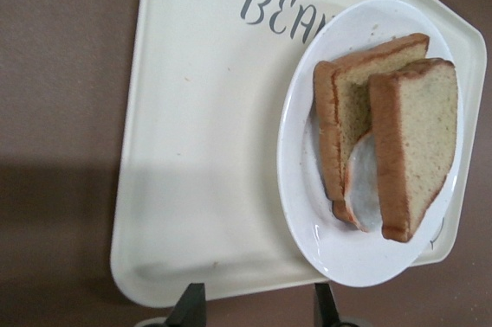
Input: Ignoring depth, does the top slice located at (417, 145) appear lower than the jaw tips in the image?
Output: no
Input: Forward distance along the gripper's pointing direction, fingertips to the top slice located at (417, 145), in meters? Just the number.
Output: 0.075
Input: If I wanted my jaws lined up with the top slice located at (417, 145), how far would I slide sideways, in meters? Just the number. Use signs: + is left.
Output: -0.106
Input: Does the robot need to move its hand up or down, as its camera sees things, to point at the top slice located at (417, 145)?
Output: up
